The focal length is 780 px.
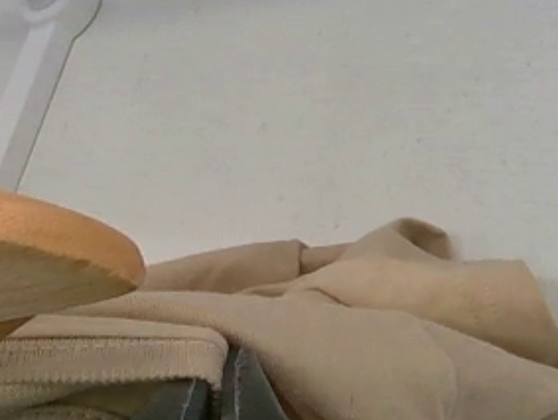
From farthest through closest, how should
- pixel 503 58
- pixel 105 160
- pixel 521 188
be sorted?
1. pixel 105 160
2. pixel 503 58
3. pixel 521 188

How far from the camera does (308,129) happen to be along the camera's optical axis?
16.99 inches

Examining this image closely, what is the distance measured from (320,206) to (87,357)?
0.927 ft

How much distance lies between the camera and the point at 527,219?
1.126 feet

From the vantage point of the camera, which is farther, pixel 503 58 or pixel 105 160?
pixel 105 160

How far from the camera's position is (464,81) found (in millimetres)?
397

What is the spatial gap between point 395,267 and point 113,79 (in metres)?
0.312

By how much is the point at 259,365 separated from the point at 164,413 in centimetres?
3.0

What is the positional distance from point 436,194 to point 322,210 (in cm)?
6.0

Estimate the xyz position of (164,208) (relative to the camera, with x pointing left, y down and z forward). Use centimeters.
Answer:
(6.8, -0.1, 45.7)

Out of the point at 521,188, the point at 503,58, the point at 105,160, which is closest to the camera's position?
the point at 521,188

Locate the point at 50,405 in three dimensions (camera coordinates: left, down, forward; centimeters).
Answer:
(4.0, 3.4, 13.0)

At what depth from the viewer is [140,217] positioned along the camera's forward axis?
46.2 cm

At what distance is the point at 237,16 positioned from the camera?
508 millimetres

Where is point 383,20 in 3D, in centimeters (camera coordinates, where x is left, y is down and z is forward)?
(-5.8, -10.5, 44.4)

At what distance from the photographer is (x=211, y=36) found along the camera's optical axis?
1.676 ft

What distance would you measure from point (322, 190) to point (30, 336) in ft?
0.942

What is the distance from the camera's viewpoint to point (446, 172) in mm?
375

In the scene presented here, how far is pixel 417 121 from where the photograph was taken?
15.68 inches

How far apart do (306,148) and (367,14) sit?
8.9 cm

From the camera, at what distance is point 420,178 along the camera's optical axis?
38.1cm

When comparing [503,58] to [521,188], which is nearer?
[521,188]
